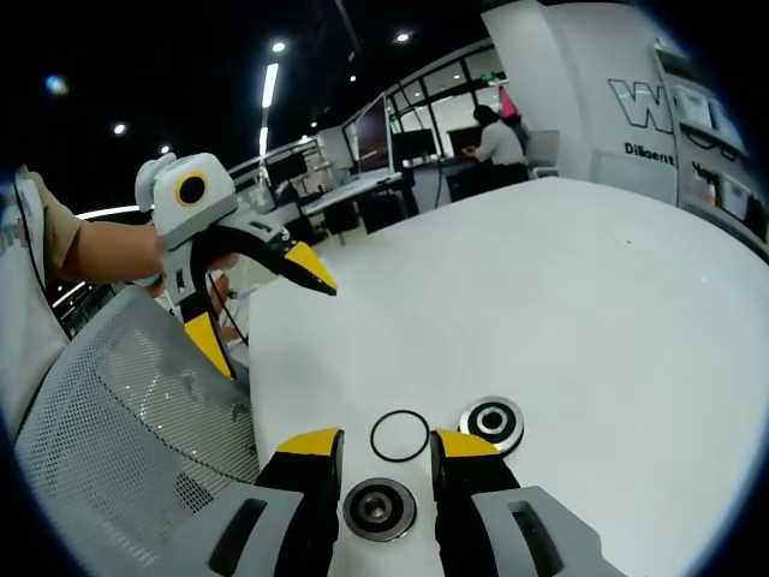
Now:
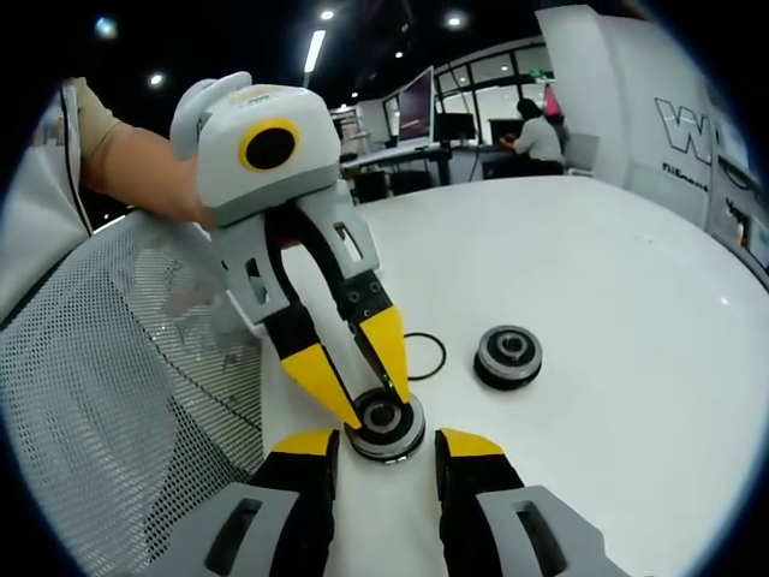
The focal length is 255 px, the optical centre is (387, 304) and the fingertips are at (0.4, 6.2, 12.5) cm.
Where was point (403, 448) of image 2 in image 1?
[396, 534]
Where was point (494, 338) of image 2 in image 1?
[473, 416]
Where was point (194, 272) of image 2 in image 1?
[173, 351]
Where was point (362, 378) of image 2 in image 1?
[353, 466]
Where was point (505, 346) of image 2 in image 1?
[485, 424]
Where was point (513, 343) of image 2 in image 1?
[493, 418]
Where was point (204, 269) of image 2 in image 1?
[183, 352]
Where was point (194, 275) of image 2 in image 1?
[173, 354]
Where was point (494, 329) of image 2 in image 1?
[472, 405]
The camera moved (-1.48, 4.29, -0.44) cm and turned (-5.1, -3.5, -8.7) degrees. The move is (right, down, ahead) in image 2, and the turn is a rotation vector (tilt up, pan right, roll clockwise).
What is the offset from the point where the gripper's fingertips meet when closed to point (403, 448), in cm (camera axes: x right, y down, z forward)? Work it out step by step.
Match in image 1: (396, 534)
Lens distortion: too large to triangulate
Depth ≈ 10.8 cm
Right of the camera ≈ 0.7 cm
Down from the camera ≈ 6.9 cm
From the fingertips = (right, down, depth) - fingertips = (0.7, 6.9, 10.8) - (0.4, 6.2, 12.5) = (0.3, 0.7, -1.7) cm
Between the fingers? yes
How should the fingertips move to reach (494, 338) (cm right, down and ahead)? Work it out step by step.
Match in image 1: (473, 416)
Lens distortion: too large to triangulate
Depth ≈ 15.2 cm
Right of the camera ≈ 6.8 cm
Down from the camera ≈ 2.2 cm
From the fingertips = (right, down, depth) - fingertips = (6.8, 2.2, 15.2) - (0.4, 6.2, 12.5) = (6.4, -4.0, 2.7) cm
Between the fingers? no
